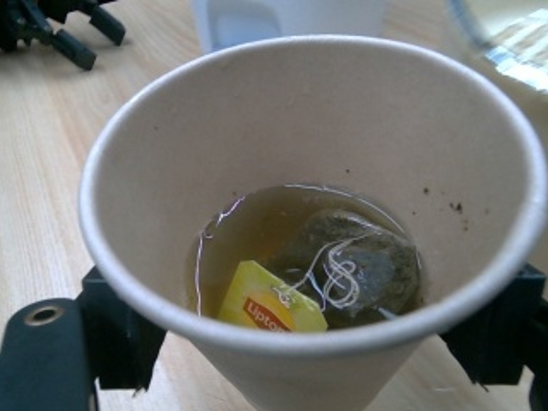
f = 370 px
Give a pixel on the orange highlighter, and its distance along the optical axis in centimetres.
No orange highlighter in this image.

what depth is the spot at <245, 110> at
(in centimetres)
9.8

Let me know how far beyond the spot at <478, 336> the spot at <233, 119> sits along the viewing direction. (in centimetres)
2.3

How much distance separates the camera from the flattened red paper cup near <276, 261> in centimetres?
No flattened red paper cup in this image.

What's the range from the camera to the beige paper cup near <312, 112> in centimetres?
10.2

